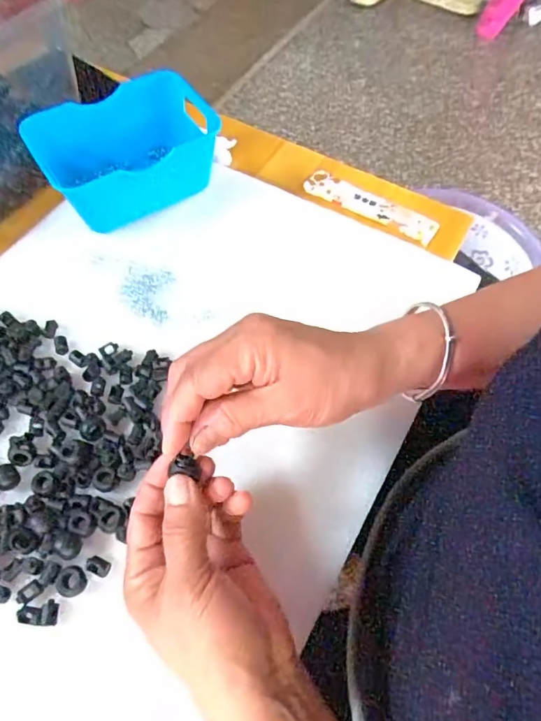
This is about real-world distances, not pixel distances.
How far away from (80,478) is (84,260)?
0.20m

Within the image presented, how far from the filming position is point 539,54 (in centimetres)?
145.4

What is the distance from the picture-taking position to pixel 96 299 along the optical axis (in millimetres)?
409

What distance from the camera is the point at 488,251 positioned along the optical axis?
77.3cm

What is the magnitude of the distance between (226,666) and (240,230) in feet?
1.13

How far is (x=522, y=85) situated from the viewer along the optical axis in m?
1.41

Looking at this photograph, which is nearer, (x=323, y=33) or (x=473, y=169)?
(x=473, y=169)

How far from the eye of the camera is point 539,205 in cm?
118.4

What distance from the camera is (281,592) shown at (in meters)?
0.32

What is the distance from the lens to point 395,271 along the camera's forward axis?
1.467ft

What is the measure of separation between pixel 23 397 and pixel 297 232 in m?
0.27

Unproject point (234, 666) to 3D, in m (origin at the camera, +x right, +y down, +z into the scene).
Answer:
(-0.017, 0.142, 0.226)

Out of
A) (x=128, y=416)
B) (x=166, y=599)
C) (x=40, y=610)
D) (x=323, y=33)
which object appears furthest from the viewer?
(x=323, y=33)

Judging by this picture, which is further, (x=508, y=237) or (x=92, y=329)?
(x=508, y=237)

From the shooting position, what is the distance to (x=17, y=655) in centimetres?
28.6

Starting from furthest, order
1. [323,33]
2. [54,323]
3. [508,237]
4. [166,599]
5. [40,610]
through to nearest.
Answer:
[323,33] → [508,237] → [54,323] → [40,610] → [166,599]

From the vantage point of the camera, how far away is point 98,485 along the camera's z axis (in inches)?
12.98

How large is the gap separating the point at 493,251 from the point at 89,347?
2.124 feet

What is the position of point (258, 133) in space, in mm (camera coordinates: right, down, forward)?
(-13, -240, 517)

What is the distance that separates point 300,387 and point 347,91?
1.34 m

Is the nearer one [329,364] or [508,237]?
[329,364]

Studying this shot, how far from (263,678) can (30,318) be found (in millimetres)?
317

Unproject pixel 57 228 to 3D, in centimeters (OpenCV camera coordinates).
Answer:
(-19.5, -12.1, 44.8)
